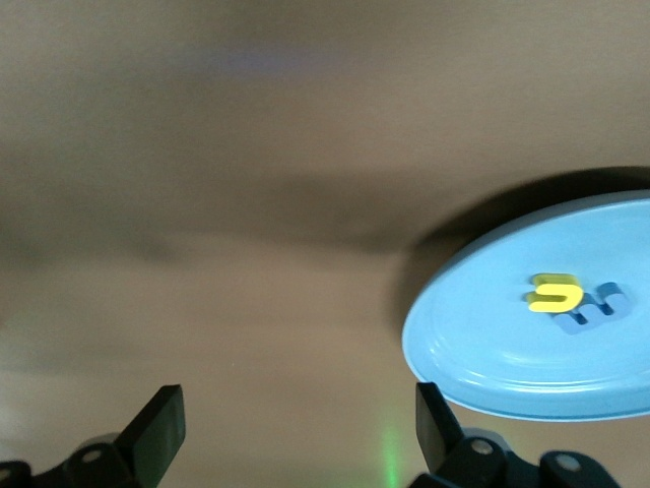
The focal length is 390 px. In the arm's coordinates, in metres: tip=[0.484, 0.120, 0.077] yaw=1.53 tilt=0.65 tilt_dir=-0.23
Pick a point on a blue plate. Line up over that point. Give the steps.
Blue plate: at (502, 358)
Spot straight below the gripper: (325, 254)
Offset right in the image ≈ 0.118 m
Offset up in the image ≈ -0.078 m
Image right, in the arm's axes = (cos(yaw), sin(yaw)) = (cos(1.53), sin(1.53)) = (0.041, 0.999)
Image up, in the arm's axes = (-sin(yaw), cos(yaw)) = (-0.999, 0.041)
Move = offset right · image right + offset up · image up = 0.118 · (0.041, 0.999) + (-0.078) · (-0.999, 0.041) = (0.083, 0.115) m
Goal = tip + move = (0.484, 0.120) + (0.083, 0.115) = (0.567, 0.235) m
Distance to move = √(0.083² + 0.115²) = 0.142 m
Lined up before moving (within 0.02 m)? 0.142 ≥ 0.02, so no
